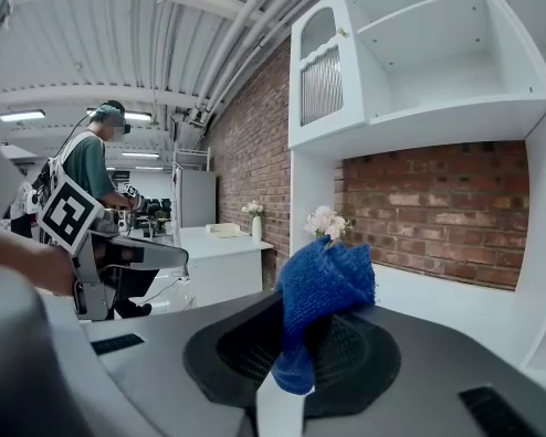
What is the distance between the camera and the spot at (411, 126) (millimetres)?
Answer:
About 282 mm
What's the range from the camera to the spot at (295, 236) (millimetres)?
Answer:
About 608 mm
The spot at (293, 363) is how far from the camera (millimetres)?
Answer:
About 91 mm
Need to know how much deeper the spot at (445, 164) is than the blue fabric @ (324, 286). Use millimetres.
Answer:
About 295 mm
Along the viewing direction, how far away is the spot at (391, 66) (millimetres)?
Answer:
About 371 mm
